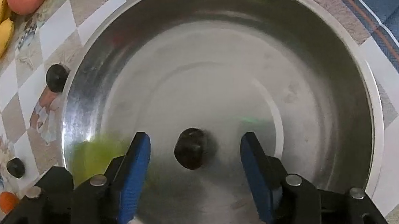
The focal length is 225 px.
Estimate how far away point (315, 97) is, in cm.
13.7
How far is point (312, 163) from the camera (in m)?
0.129
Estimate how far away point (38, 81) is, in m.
0.231
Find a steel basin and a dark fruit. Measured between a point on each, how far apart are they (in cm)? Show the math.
Steel basin: pixel (333, 56), depth: about 12.1 cm
Dark fruit: pixel (191, 153), depth: about 14.0 cm
Difference across the image: about 10.9 cm
Depth difference = 14.0 - 12.1 = 1.9 cm
Distance = sqrt(difference across the image^2 + depth difference^2) = sqrt(10.9^2 + 1.9^2) = 11.1 cm
